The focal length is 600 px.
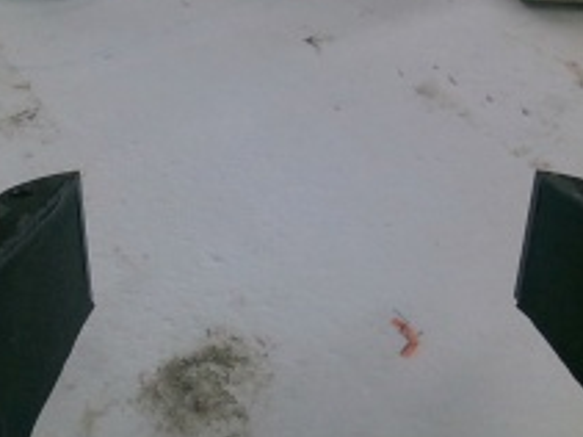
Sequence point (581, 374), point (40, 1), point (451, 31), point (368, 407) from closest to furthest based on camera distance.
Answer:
point (581, 374), point (368, 407), point (40, 1), point (451, 31)

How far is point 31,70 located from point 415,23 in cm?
16.6

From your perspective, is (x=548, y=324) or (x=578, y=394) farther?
(x=578, y=394)

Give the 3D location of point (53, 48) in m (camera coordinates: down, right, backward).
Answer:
(-0.065, -0.091, -0.221)

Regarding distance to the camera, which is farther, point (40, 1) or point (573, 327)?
point (40, 1)

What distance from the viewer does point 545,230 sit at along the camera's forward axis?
10.3cm

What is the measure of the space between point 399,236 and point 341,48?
10.1 centimetres

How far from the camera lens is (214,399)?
140mm

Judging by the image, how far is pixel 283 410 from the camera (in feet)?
0.461

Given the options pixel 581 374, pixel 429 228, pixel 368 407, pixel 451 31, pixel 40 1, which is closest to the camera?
pixel 581 374

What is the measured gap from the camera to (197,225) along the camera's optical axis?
17.4 cm

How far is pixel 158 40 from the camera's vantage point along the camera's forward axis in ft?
0.769

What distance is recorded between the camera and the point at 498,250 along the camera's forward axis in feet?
0.609

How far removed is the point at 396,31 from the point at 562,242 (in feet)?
0.614

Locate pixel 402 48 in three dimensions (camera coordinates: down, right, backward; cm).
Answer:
(-7.2, 4.6, -25.6)

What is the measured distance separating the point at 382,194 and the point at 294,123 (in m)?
0.042

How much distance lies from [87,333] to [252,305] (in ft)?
0.140

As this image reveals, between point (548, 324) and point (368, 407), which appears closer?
point (548, 324)

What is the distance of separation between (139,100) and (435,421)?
0.140 m

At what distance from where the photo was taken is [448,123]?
0.737 ft

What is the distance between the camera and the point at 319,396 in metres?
0.144

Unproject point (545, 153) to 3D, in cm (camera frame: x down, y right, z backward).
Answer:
(-2.3, 9.1, -22.1)

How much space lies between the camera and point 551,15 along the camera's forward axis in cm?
29.6
